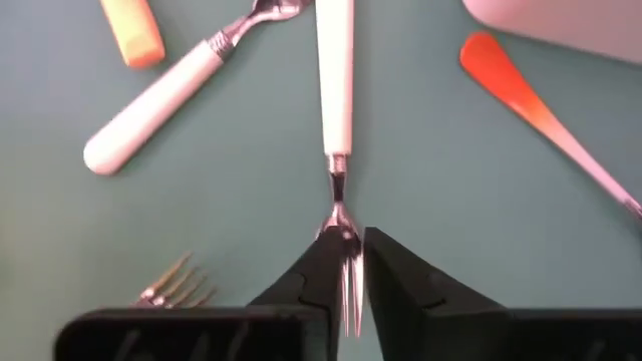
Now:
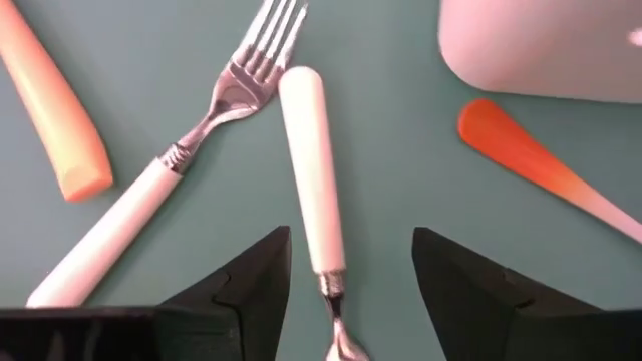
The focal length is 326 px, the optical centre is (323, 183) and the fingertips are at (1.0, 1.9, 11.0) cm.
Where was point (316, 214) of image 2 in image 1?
[333, 99]
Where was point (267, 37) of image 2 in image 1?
out of view
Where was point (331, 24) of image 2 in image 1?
out of view
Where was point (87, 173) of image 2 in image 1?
[146, 42]
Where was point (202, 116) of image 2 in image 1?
[247, 12]
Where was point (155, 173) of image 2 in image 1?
[203, 54]
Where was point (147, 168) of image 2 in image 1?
[196, 48]
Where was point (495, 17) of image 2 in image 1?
out of view
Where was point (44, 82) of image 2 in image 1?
out of view
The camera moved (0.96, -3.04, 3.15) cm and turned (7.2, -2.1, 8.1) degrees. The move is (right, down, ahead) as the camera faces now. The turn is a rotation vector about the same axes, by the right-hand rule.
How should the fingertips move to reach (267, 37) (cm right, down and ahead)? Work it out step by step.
In image 1: out of view, so can't triangulate
Depth by eye ~ 14.2 cm
Right of the camera = (x - centre x) * depth / focal length = (267 - 323) * 14.2 / 326 = -2.4 cm
Down from the camera = (y - centre y) * depth / focal length = (37 - 183) * 14.2 / 326 = -6.4 cm
Offset = (right, down, depth) - fingertips = (-2.4, -6.4, 14.2) - (1.0, 1.9, 11.0) = (-3.4, -8.3, 3.2) cm
Would the fingertips close on that exact spot? no
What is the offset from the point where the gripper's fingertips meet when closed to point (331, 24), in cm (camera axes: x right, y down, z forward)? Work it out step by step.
In image 1: out of view, so can't triangulate
Depth by eye ~ 14.4 cm
Right of the camera = (x - centre x) * depth / focal length = (331 - 323) * 14.4 / 326 = 0.4 cm
Down from the camera = (y - centre y) * depth / focal length = (24 - 183) * 14.4 / 326 = -7.0 cm
Offset = (right, down, depth) - fingertips = (0.4, -7.0, 14.4) - (1.0, 1.9, 11.0) = (-0.6, -8.9, 3.4) cm
Would the fingertips close on that exact spot? no
